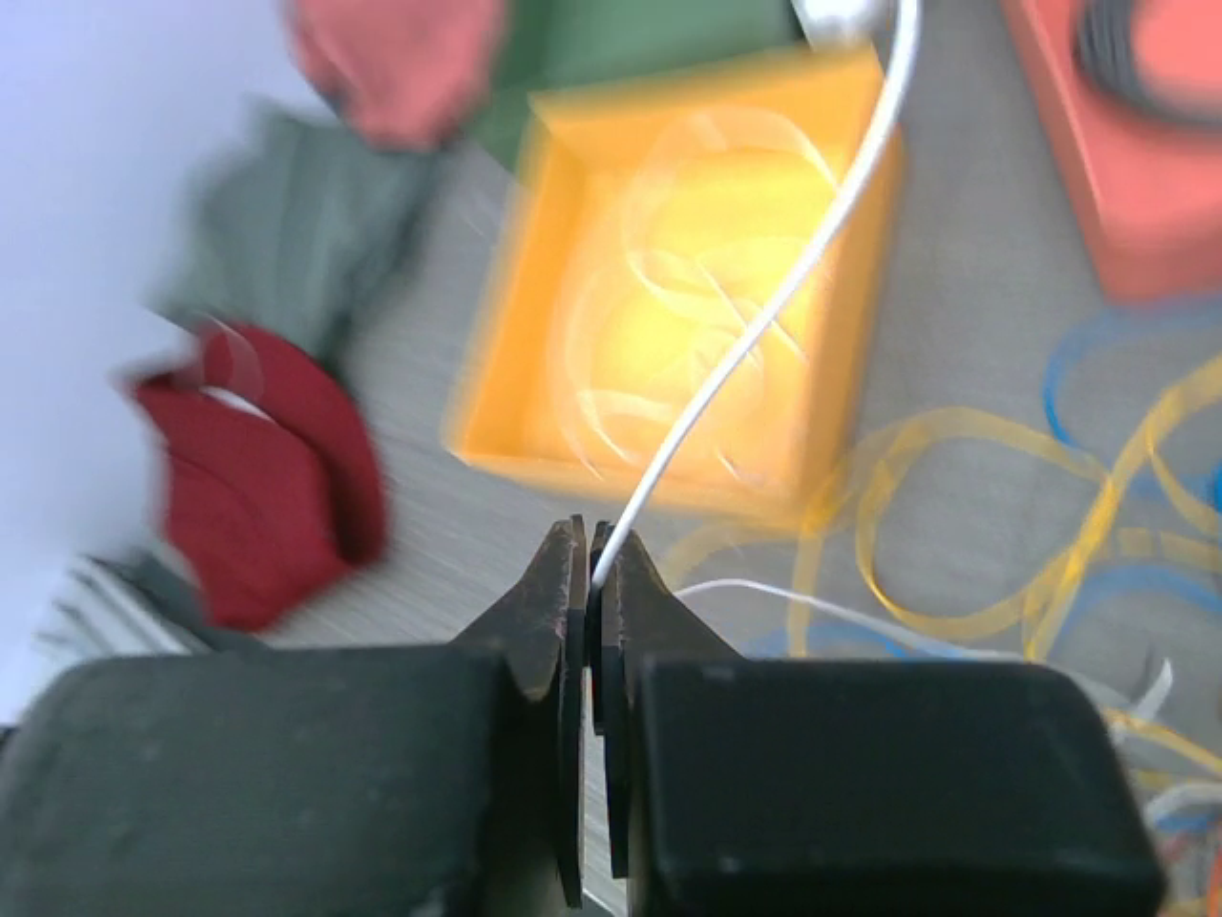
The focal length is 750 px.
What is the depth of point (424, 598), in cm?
43.7
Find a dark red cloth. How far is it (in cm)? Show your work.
Pixel: (277, 505)
Endpoints: (164, 523), (358, 412)
Span in the image = sqrt((358 - 164)^2 + (523 - 412)^2) = 224 px
Physical span: about 15.5 cm
Depth = focal length * physical span / span in the image = 750 * 15.5 / 224 = 51.9 cm
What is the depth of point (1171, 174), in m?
0.292
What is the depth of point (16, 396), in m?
0.588
